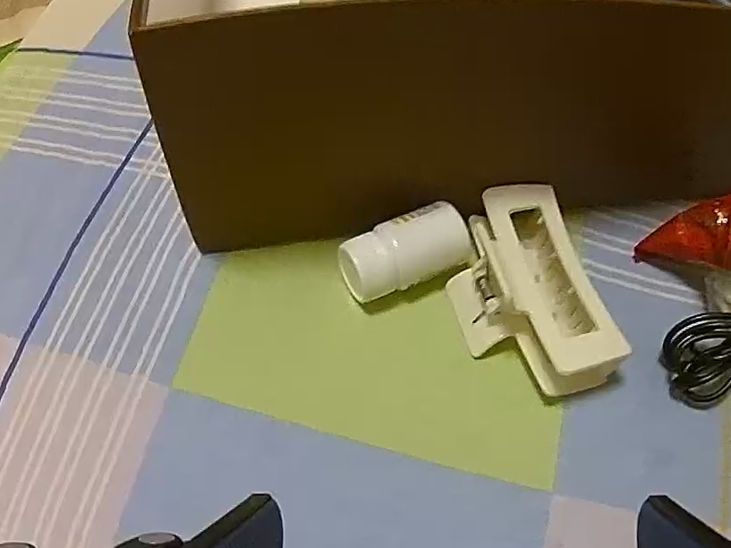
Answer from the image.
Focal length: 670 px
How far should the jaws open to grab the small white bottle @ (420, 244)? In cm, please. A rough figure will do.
3 cm
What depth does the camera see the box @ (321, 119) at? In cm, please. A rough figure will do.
Roughly 21 cm.
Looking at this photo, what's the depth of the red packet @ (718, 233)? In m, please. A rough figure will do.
It's 0.26 m away.
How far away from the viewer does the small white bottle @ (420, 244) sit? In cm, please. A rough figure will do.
Roughly 25 cm.
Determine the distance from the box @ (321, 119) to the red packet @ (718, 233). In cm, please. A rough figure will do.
Best guess: 16 cm.
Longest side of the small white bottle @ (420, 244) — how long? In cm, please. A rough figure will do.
That's around 5 cm.
